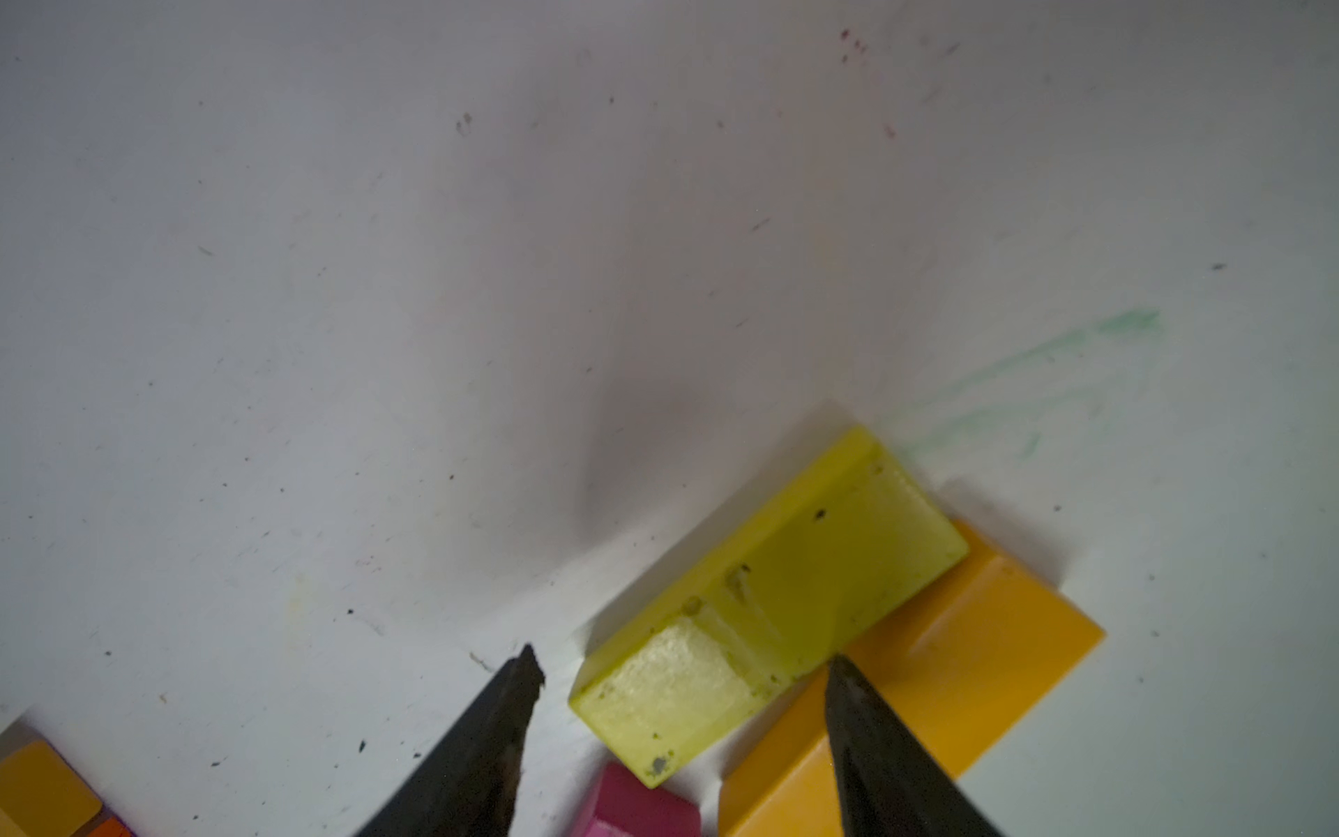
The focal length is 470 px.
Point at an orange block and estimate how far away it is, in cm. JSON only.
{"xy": [973, 649], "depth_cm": 9.4}
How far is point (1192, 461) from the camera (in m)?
0.095
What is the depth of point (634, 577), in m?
0.116
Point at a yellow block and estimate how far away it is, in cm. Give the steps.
Pixel: (848, 542)
Endpoints: (608, 745), (915, 485)
Span in the image = √((915 − 608)² + (745 − 485)²) = 402 px
Actual span ≈ 8.8 cm
Distance = focal length × actual span / span in the image = 470 × 8.8 / 402 = 10.3 cm
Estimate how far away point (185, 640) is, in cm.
13.4
